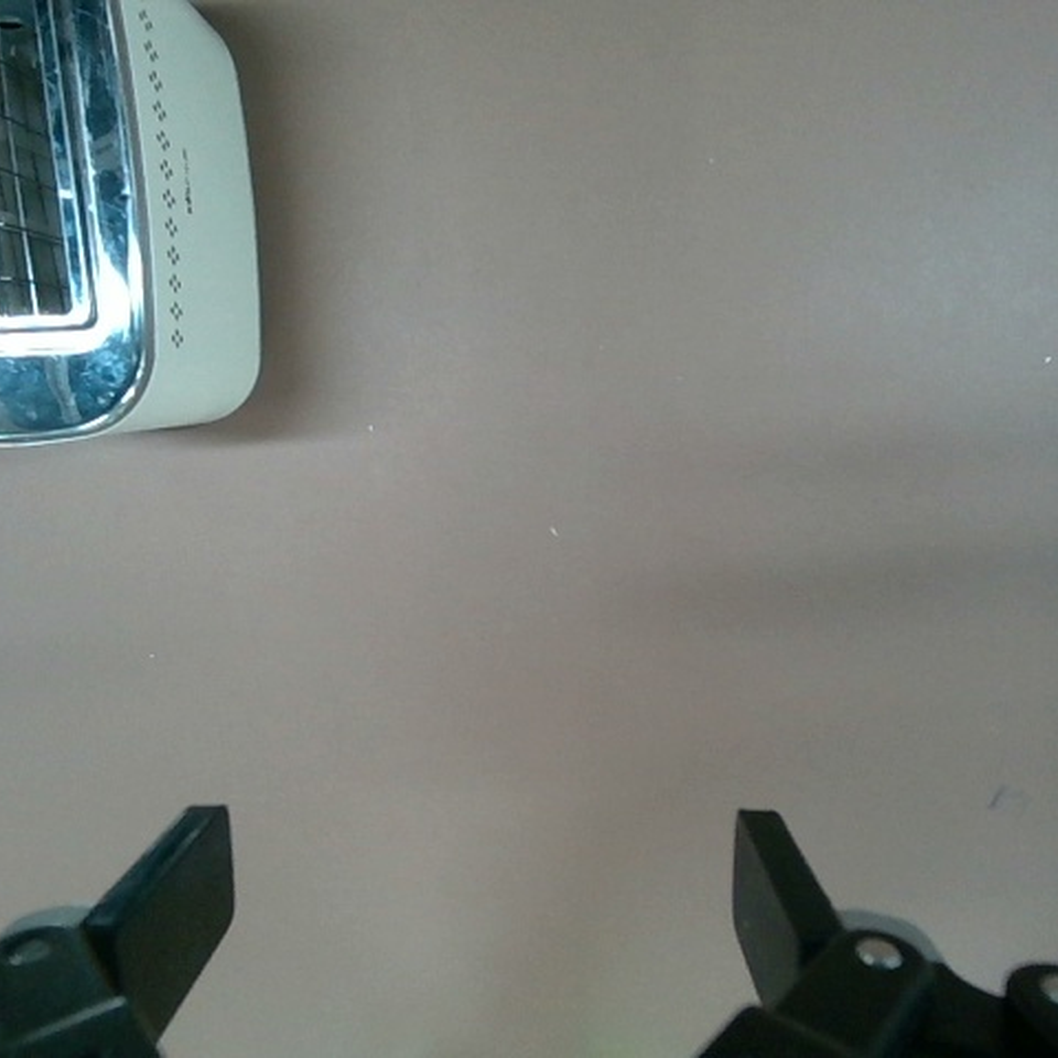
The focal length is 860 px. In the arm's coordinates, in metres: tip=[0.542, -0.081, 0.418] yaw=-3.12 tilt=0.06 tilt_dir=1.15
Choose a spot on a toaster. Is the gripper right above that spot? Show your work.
Toaster: at (23, 208)
Where the gripper would land: (536, 543)
Gap right in the picture ≈ -0.238 m
Gap up in the picture ≈ 0.189 m
Picture right, in the arm's axes = (cos(yaw), sin(yaw)) = (cos(-3.12), sin(-3.12)) = (-1.000, -0.022)
Picture up, in the arm's axes = (-sin(yaw), cos(yaw)) = (0.022, -1.000)
Move = gap right × picture right + gap up × picture up = -0.238 × (-1.000, -0.022) + 0.189 × (0.022, -1.000) = (0.242, -0.184) m
New position = tip + move = (0.542, -0.081) + (0.242, -0.184) = (0.784, -0.265) m
Distance to move = √(0.242² + (-0.184)²) = 0.304 m
Lined up (within 0.02 m)? 0.304 ≥ 0.02, so no
